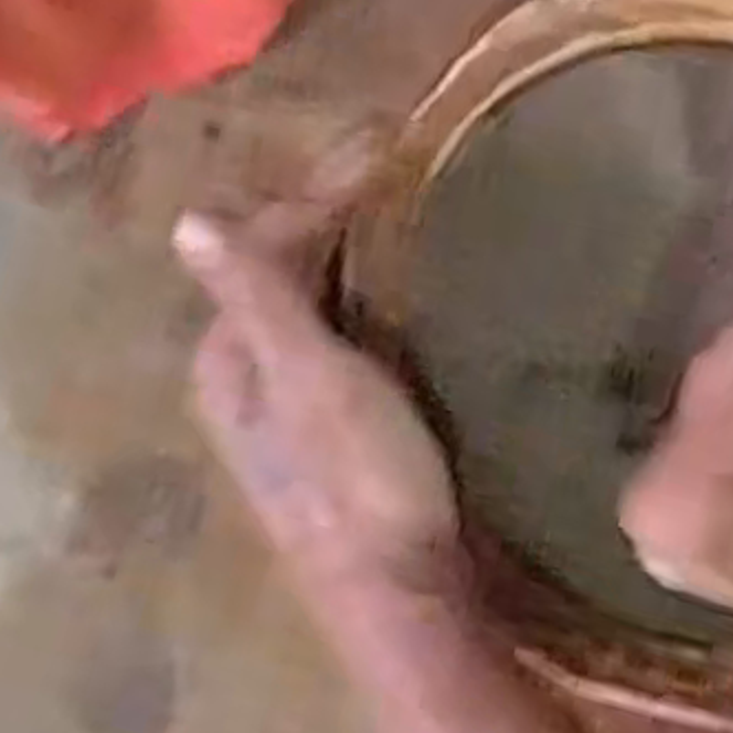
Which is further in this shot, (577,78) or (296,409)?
(577,78)

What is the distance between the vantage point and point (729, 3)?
0.43 m

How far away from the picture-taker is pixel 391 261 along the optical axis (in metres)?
0.43

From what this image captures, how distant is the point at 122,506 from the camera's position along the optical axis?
46.5cm

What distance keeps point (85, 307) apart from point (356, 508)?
0.503 ft

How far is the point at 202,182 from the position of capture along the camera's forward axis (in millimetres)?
479

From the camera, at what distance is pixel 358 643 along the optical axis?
361 mm

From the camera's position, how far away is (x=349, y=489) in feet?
1.23

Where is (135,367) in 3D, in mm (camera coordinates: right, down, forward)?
(-81, 0, 471)

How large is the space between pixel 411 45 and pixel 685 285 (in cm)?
14.2

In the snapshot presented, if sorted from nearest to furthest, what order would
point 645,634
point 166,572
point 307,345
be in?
point 307,345 < point 645,634 < point 166,572

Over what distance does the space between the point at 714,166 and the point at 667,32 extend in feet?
0.16

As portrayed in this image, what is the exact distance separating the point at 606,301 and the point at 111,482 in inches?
7.06

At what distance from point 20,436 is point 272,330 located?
0.14 m

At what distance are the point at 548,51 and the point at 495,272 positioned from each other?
7.6cm

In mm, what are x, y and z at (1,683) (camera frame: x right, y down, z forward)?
(-122, 104, 460)

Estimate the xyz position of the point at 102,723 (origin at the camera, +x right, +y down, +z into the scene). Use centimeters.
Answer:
(-8.8, 11.6, 46.0)

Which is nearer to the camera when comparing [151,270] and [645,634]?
[645,634]

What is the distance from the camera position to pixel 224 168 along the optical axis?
482mm

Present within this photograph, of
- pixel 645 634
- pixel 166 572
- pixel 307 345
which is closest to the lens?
pixel 307 345

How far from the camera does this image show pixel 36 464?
46.7 cm

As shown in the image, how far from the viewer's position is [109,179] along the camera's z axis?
1.554 feet
